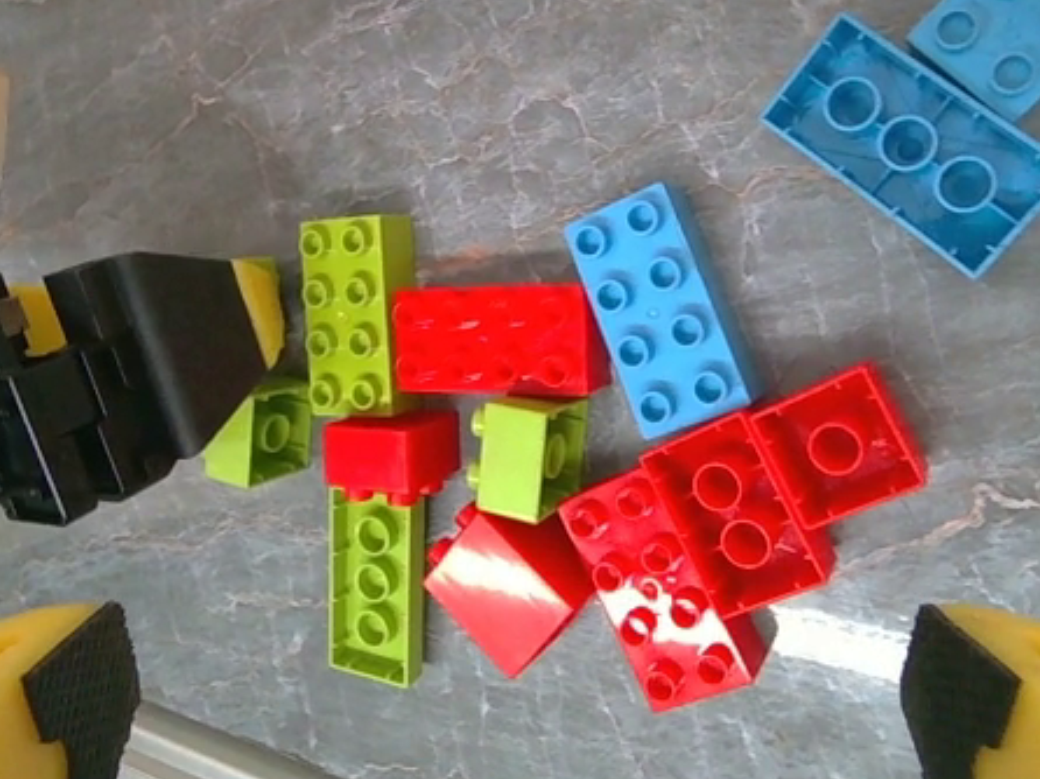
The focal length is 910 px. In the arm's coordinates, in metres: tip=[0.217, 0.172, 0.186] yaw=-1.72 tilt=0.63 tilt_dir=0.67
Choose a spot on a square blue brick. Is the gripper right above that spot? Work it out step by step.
Square blue brick: at (1024, 17)
Where the gripper would land: (806, 419)
Offset right in the image ≈ 0.046 m
Offset up in the image ≈ 0.095 m
Image right, in the arm's axes = (cos(yaw), sin(yaw)) = (cos(-1.72), sin(-1.72)) = (-0.149, -0.989)
Image up, in the arm's axes = (-sin(yaw), cos(yaw)) = (0.989, -0.149)
Move = offset right × image right + offset up × image up = 0.046 × (-0.149, -0.989) + 0.095 × (0.989, -0.149) = (0.087, -0.060) m
Goal = tip + move = (0.217, 0.172) + (0.087, -0.060) = (0.304, 0.112) m
Distance to move = √(0.087² + (-0.060)²) = 0.106 m
Lined up (within 0.02 m)? 0.106 ≥ 0.02, so no
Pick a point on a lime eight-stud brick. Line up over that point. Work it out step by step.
Lime eight-stud brick: at (355, 257)
Where the gripper would land: (806, 419)
Offset right in the image ≈ -0.138 m
Offset up in the image ≈ 0.042 m
Image right, in the arm's axes = (cos(yaw), sin(yaw)) = (cos(-1.72), sin(-1.72)) = (-0.149, -0.989)
Image up, in the arm's axes = (-sin(yaw), cos(yaw)) = (0.989, -0.149)
Move = offset right × image right + offset up × image up = -0.138 × (-0.149, -0.989) + 0.042 × (0.989, -0.149) = (0.062, 0.130) m
Goal = tip + move = (0.217, 0.172) + (0.062, 0.130) = (0.279, 0.302) m
Distance to move = √(0.062² + 0.130²) = 0.144 m
Lined up before moving (within 0.02 m)? 0.144 ≥ 0.02, so no
